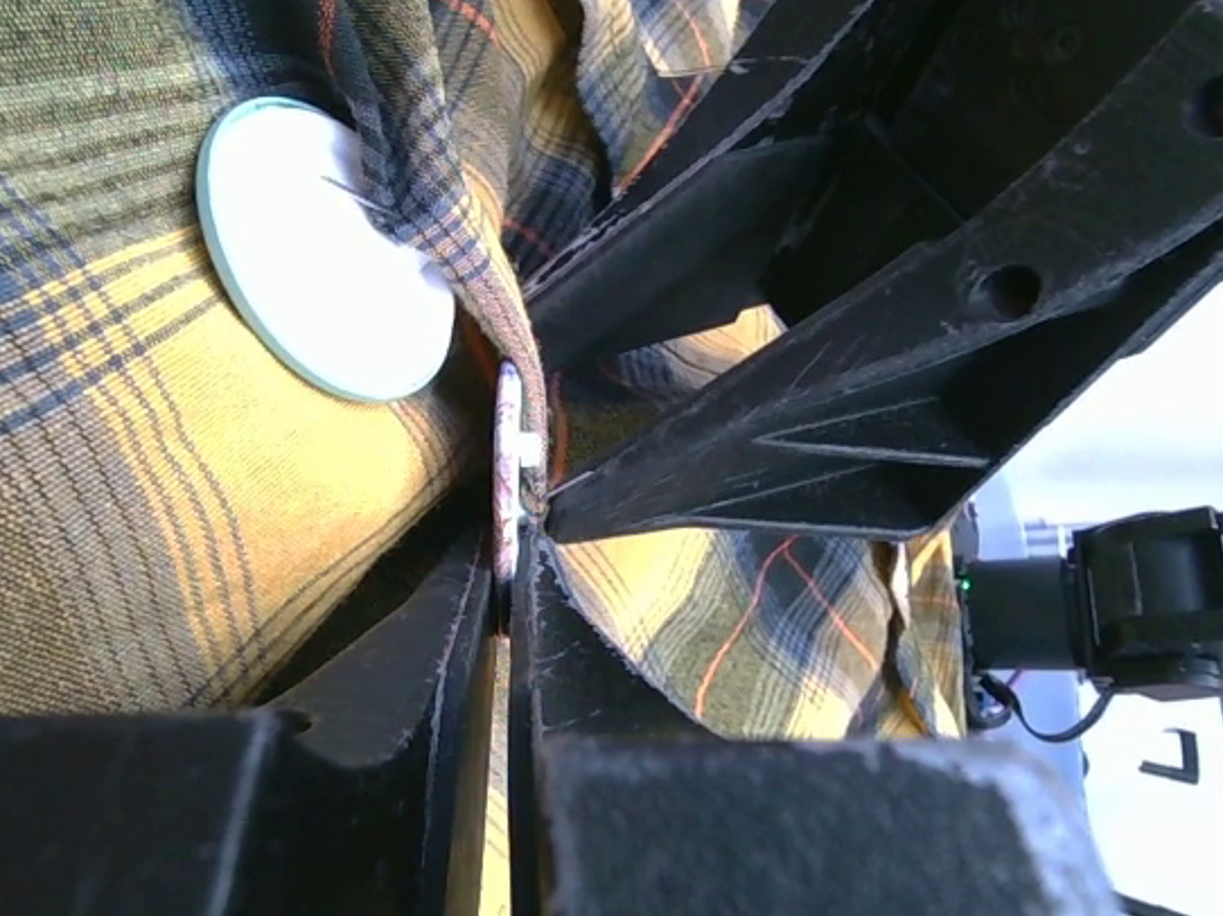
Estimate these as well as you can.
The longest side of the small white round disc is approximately 4.2 cm.
